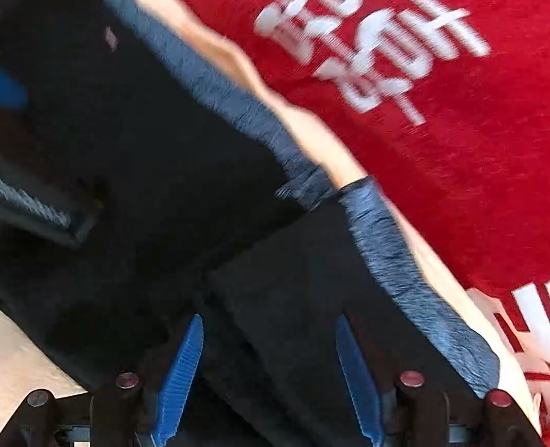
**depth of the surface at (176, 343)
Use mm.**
93

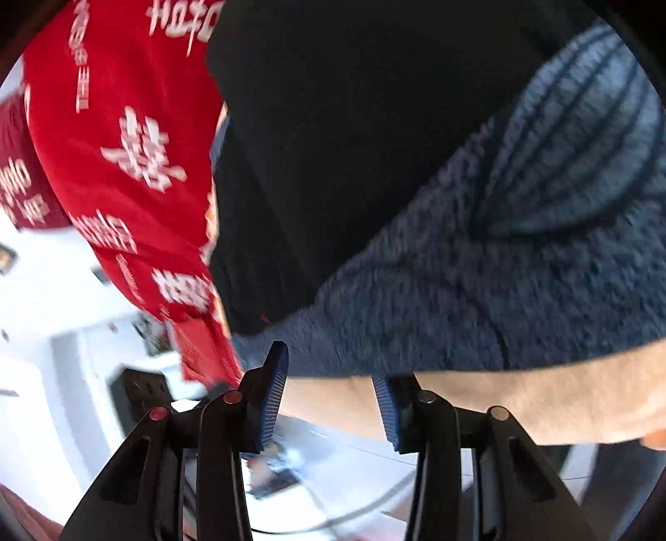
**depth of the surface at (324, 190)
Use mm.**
103

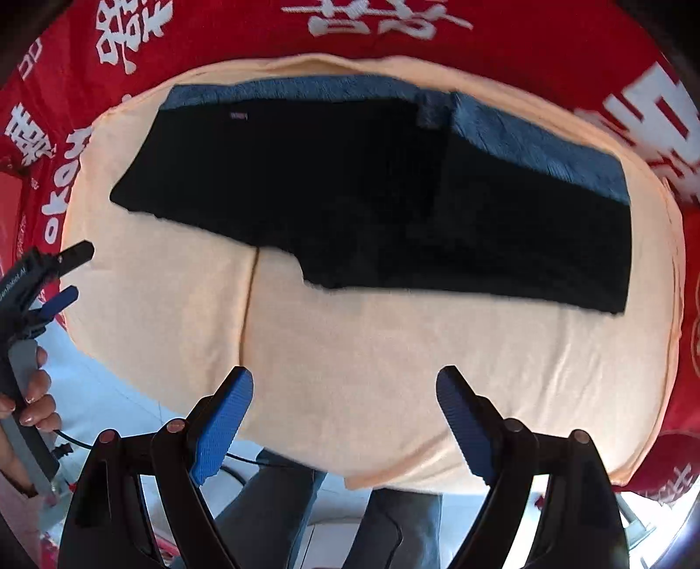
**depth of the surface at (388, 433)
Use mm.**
231

